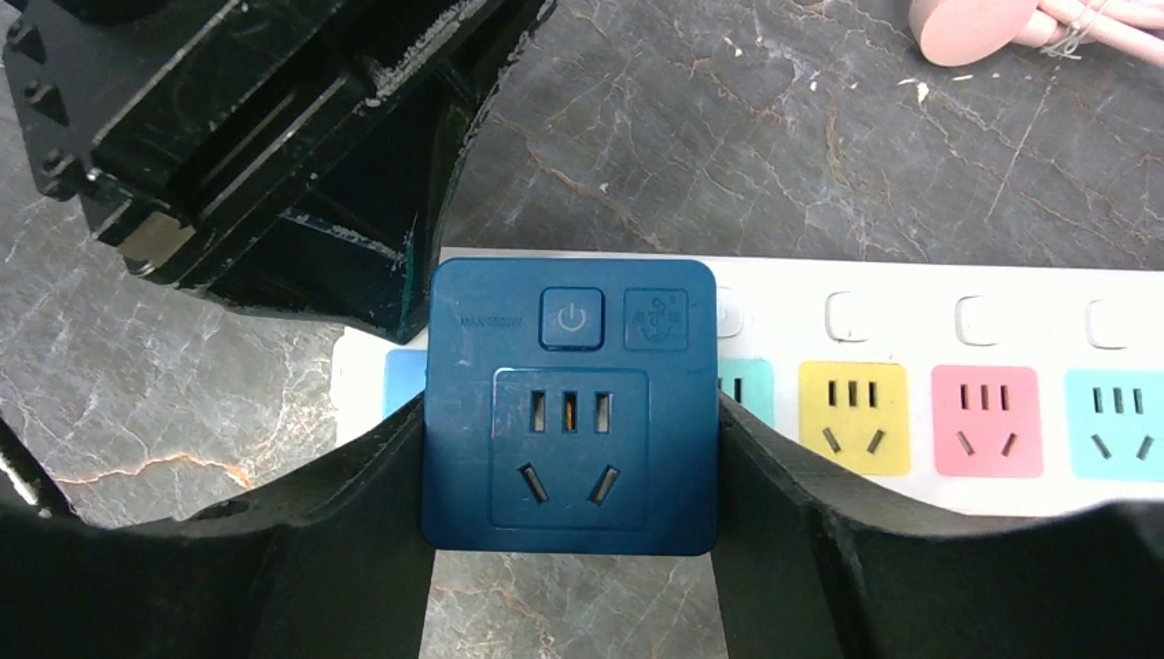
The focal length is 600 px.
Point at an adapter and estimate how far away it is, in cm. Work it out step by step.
Pixel: (571, 397)
Opposite edges: (424, 404), (716, 408)
Apparent span = sqrt((716 - 424)^2 + (408 - 404)^2) = 292 px
True span: about 5.8 cm
Depth = focal length * true span / apparent span = 600 * 5.8 / 292 = 11.9 cm
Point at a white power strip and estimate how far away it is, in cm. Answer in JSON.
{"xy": [1056, 453], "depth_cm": 17.9}
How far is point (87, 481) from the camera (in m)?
0.201
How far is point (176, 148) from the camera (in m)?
0.088
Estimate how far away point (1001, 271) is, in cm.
18.7
